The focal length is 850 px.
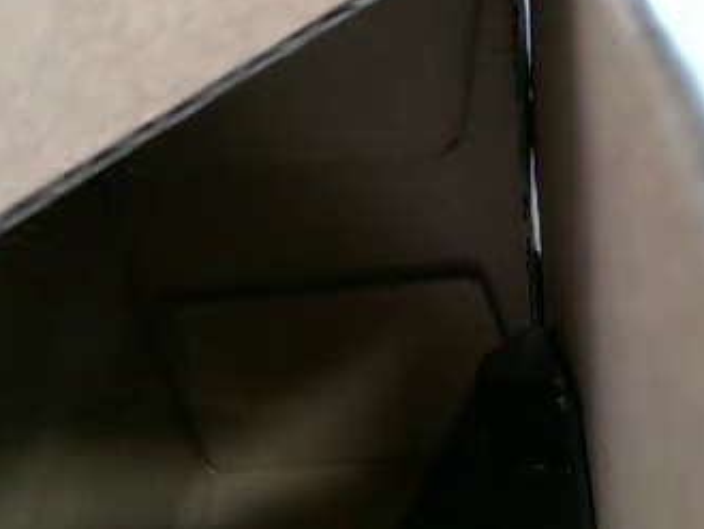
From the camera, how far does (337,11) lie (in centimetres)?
5.0

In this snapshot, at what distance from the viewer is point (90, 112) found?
51 mm

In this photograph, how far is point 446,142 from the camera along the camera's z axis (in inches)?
3.67

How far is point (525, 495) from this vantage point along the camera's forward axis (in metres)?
0.064
